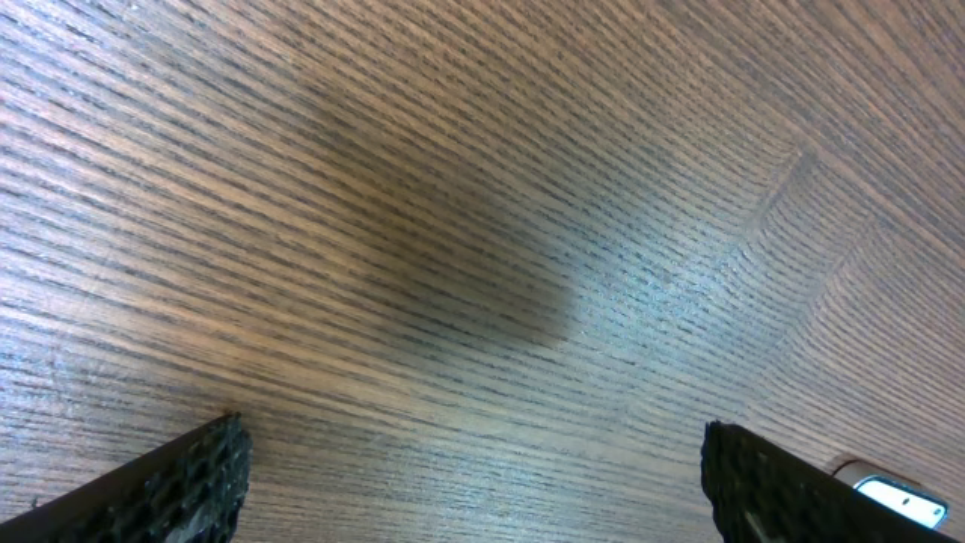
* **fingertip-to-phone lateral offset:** 15 centimetres to the right.
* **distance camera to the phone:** 18 centimetres.
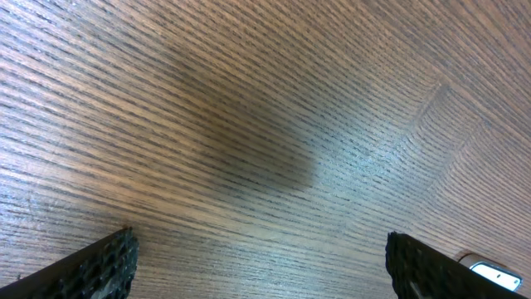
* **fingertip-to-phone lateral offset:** 15 centimetres to the right.
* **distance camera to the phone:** 17 centimetres.
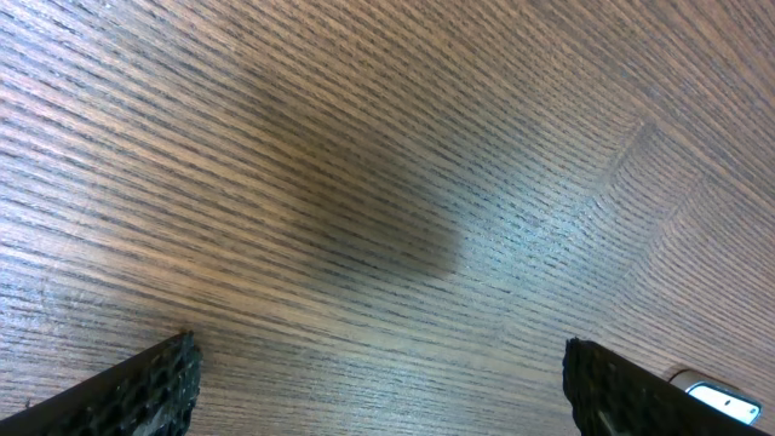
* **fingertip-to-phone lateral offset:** 15 centimetres to the right.
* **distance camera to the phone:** 18 centimetres.
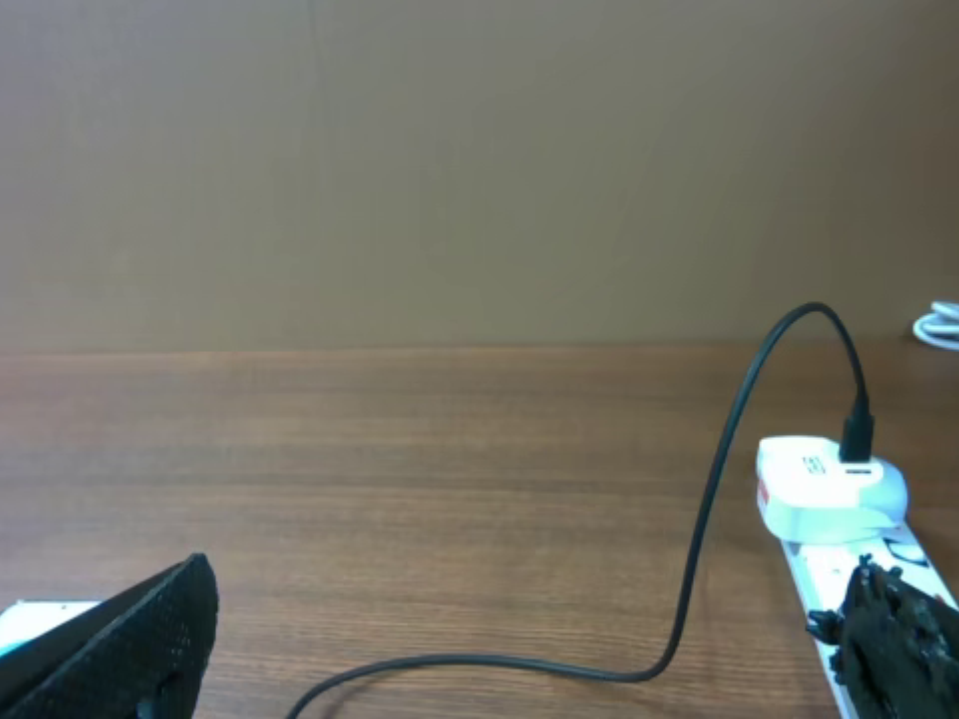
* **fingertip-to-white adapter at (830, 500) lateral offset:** 15 centimetres to the right.
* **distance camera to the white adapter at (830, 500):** 32 centimetres.
